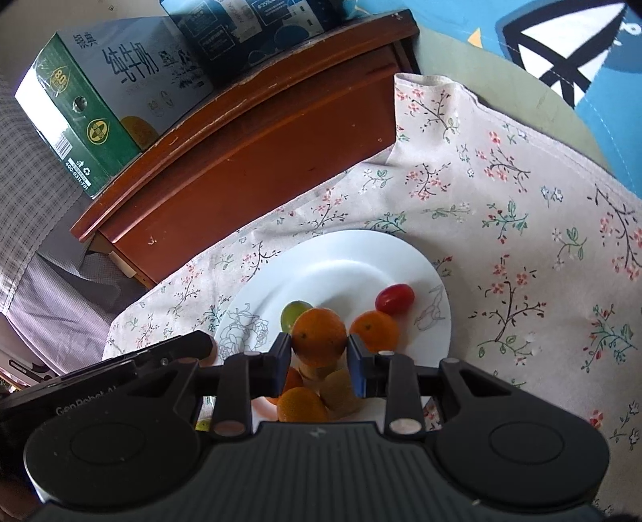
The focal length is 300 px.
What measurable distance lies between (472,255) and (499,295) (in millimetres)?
40

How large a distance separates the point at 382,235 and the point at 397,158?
0.402 ft

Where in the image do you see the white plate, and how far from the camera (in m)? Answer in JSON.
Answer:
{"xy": [341, 257], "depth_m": 0.263}

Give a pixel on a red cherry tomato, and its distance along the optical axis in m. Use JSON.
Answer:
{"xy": [395, 298], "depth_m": 0.194}

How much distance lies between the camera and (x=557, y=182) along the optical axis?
0.446ft

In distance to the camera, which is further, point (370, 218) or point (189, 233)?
point (189, 233)

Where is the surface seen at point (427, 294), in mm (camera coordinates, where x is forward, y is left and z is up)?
(196, -76, -17)

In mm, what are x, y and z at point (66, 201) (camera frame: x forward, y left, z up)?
(477, 556, 153)

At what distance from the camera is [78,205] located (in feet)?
1.679

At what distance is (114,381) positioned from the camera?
10.0 cm

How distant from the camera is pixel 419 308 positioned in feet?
0.640

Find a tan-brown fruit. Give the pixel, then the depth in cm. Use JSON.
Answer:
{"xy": [340, 392], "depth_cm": 16.7}

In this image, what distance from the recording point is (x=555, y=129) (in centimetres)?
11.9

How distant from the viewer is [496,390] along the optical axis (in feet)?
0.217

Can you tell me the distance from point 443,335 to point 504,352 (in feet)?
0.140

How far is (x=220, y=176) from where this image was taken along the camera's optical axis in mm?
316

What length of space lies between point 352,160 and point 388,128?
56mm

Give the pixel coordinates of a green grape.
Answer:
(295, 313)

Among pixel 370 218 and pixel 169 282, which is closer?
pixel 370 218

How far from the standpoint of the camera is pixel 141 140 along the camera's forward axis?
0.261 metres

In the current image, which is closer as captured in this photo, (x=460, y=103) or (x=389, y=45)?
(x=460, y=103)
